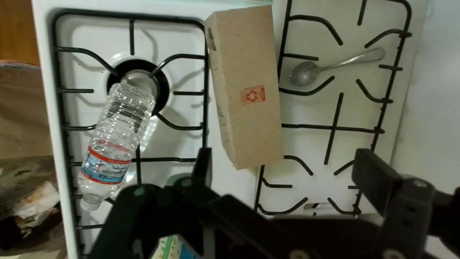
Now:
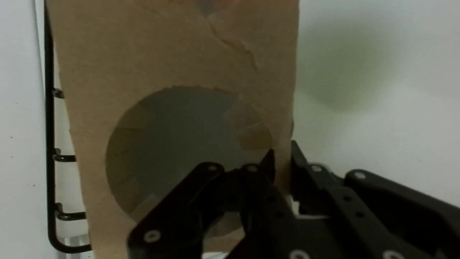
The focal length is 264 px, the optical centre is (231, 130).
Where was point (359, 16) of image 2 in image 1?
out of view
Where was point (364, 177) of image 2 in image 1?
on the gripper
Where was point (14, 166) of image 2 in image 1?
[242, 187]
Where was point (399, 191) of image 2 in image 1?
on the gripper
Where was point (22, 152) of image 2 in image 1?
[246, 181]
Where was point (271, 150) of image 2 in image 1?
moved
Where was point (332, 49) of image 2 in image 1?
[444, 133]
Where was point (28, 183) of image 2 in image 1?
[246, 196]
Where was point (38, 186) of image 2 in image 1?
[249, 198]
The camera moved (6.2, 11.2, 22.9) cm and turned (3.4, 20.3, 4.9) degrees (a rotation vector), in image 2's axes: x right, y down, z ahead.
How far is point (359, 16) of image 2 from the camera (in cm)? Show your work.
In image 1: out of view, so can't triangulate
Depth ≈ 29.7 cm
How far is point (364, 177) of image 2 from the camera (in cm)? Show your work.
In image 1: it moves with the camera, so can't triangulate
Depth ≈ 11.8 cm
